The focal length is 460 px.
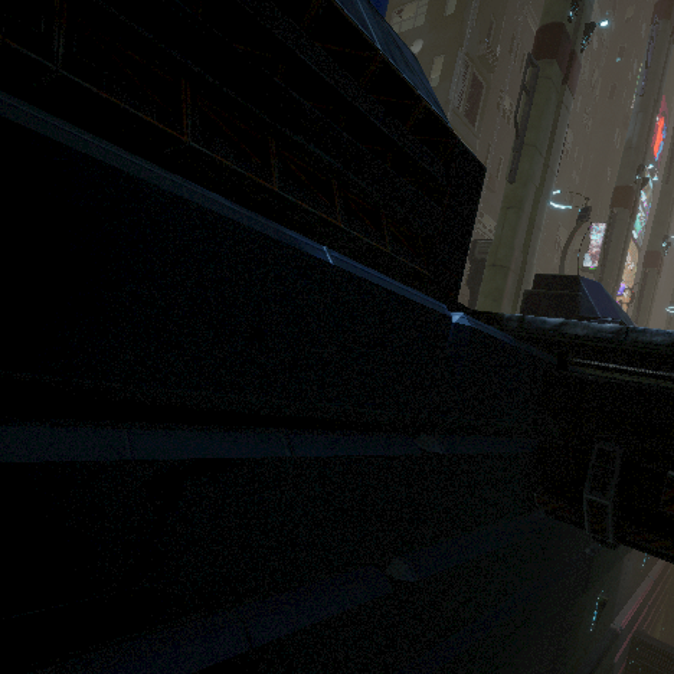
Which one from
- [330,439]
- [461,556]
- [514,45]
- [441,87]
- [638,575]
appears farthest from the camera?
[514,45]

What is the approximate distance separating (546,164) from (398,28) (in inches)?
469

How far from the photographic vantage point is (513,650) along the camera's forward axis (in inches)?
197

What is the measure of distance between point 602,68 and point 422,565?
43026 mm

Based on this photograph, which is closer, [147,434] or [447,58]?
[147,434]

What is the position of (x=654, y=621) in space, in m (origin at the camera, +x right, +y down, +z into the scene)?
(14.11, 12.64, 18.47)

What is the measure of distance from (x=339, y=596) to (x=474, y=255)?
13502 millimetres

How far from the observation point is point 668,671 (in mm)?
12326

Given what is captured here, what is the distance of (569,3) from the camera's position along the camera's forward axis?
13.5 metres

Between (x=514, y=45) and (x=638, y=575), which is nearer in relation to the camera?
(x=638, y=575)

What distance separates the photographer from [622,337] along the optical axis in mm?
3315

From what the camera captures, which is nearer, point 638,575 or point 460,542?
point 460,542

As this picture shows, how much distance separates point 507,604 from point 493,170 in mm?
24574

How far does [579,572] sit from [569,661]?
300 centimetres

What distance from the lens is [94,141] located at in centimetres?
155

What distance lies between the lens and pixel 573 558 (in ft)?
22.3

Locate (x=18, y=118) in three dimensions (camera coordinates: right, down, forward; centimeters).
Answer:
(-86, -59, 138)

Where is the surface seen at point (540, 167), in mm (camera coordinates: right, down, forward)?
(6161, -5008, 13682)

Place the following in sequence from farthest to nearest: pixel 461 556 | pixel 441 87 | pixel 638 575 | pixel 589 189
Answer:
pixel 589 189, pixel 441 87, pixel 638 575, pixel 461 556

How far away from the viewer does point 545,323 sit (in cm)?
374

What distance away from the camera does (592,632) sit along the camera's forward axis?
31.1ft

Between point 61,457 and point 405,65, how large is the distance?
3339mm

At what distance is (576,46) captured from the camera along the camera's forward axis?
47.0ft
